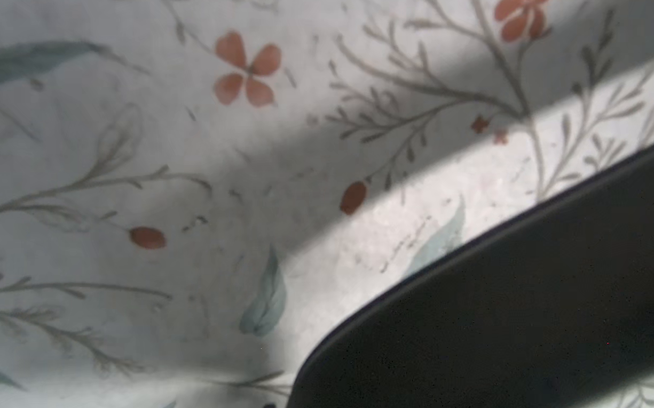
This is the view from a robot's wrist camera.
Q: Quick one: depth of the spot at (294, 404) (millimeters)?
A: 77 millimeters
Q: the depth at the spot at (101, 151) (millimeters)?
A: 71 millimeters
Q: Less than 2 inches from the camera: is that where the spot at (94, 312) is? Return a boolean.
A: false
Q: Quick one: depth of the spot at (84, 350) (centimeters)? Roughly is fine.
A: 9 centimeters
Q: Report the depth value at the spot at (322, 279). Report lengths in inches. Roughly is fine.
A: 4 inches
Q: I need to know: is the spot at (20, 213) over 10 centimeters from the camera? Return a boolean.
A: false
